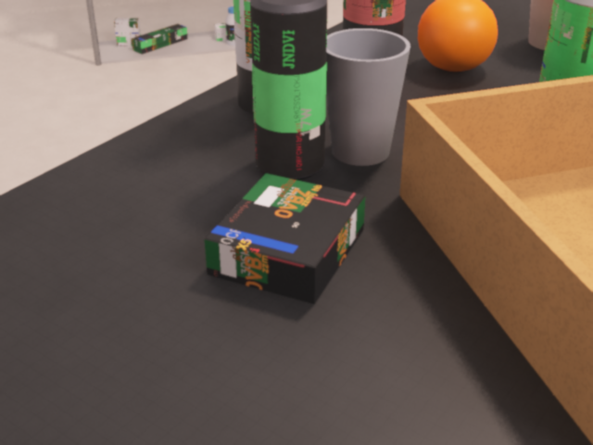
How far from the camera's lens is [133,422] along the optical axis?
40.9 centimetres

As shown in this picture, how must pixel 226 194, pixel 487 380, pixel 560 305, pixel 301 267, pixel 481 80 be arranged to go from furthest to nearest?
pixel 481 80 → pixel 226 194 → pixel 301 267 → pixel 487 380 → pixel 560 305

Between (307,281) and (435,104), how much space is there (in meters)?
0.16

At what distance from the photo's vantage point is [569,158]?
607 millimetres

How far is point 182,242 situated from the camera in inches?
21.30

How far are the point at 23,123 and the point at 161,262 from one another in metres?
1.78

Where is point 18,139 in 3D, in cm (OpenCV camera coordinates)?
(-71.2, -21.3, 208.3)

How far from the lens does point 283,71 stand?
1.821 ft

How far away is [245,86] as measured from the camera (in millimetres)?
693

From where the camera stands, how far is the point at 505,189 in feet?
1.48

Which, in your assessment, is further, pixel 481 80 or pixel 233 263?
pixel 481 80

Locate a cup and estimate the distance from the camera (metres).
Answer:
(364, 92), 0.585 metres

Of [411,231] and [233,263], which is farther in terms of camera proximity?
[411,231]

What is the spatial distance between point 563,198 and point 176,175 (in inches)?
11.20

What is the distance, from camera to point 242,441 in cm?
39.9

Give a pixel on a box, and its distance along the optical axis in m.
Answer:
(285, 237), 0.495 m

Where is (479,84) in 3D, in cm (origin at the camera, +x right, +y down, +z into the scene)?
(17.0, -12.8, 75.2)

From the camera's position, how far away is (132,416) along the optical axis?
1.353 feet

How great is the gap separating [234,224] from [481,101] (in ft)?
0.63
